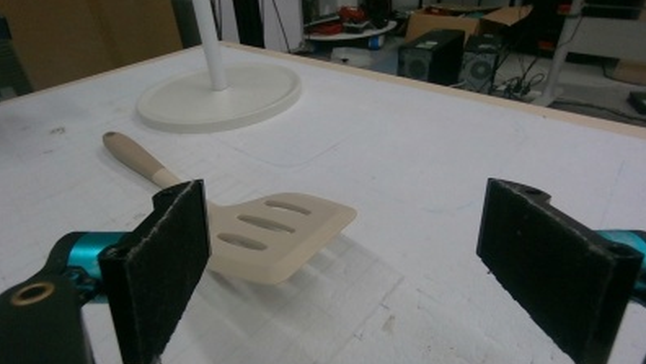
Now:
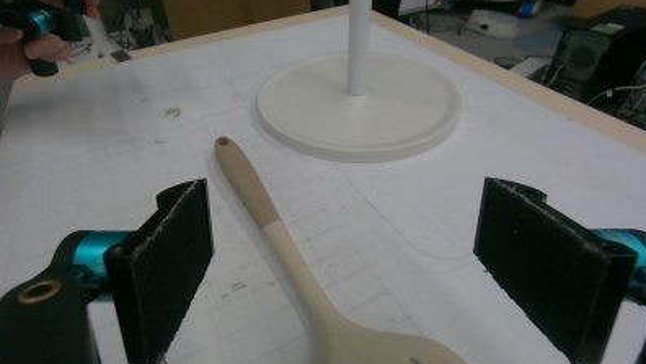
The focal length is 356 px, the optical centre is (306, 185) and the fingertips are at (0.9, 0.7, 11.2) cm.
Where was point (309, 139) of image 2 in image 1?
[186, 121]
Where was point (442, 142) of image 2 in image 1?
[291, 107]
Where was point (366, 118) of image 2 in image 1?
[229, 101]
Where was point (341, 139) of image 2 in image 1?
[211, 116]
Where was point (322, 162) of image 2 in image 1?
[198, 135]
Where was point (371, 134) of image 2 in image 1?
[234, 109]
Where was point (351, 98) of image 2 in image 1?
[217, 92]
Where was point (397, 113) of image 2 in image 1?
[253, 95]
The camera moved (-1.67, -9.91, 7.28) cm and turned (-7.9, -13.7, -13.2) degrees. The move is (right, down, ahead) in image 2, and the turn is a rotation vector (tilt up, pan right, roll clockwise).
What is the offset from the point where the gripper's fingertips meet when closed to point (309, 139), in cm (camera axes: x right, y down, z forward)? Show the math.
Match in image 1: (186, 121)
Lens distortion: small
Without the rotation = (186, 121) rotated by (7.9, 13.7, 13.2) degrees = (295, 57)
Parallax in y = 57 - 139 = -82 px
Pixels from centre = 57 - 185 = -128 px
Depth = (focal length · move down - pixels from centre · move ahead) / parallax = (356 · (-9.91) - (-128) · 7.28) / (-82) = (-3527.96 - (-931.84)) / (-82) = -2596.12 / (-82) = 31.7 cm
Right of the camera = (x - centre x) · depth / focal length = (309 - 306) · 31.7 / 356 = 0.3 cm
Down from the camera = (y - centre y) · depth / focal length = (139 - 185) · 31.7 / 356 = -4.1 cm
From the fingertips = (right, down, depth) - fingertips = (0.3, -4.1, 31.7) - (0.9, 0.7, 11.2) = (-0.6, -4.8, 20.5) cm
Would closing now pinch that exact spot? no
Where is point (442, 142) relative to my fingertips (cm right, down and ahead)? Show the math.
Match in image 1: (291, 107)
Lens distortion: small
Without the rotation = (291, 107) rotated by (7.9, 13.7, 13.2) degrees = (403, 60)
Parallax in y = 60 - 142 = -82 px
Pixels from centre = 60 - 185 = -125 px
Depth = (focal length · move down - pixels from centre · move ahead) / parallax = (356 · (-9.91) - (-125) · 7.28) / (-82) = (-3527.96 - (-910)) / (-82) = -2617.96 / (-82) = 31.9 cm
Right of the camera = (x - centre x) · depth / focal length = (442 - 306) · 31.9 / 356 = 12.2 cm
Down from the camera = (y - centre y) · depth / focal length = (142 - 185) · 31.9 / 356 = -3.9 cm
From the fingertips = (right, down, depth) - fingertips = (12.2, -3.9, 31.9) - (0.9, 0.7, 11.2) = (11.3, -4.6, 20.7) cm
Would closing now pinch that exact spot? no
